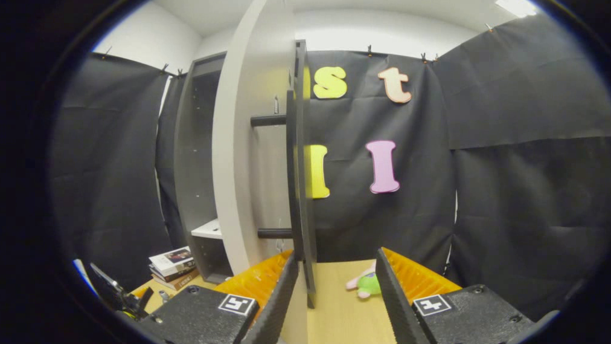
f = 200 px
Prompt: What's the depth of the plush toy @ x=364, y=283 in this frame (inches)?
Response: 23.8 inches

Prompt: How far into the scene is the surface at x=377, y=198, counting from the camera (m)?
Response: 1.013 meters

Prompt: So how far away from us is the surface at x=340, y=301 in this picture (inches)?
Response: 22.5 inches

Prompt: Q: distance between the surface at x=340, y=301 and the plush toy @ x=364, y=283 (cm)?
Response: 12.8 centimeters

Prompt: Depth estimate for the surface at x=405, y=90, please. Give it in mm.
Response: 967 millimeters

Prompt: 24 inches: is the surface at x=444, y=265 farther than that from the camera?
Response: yep

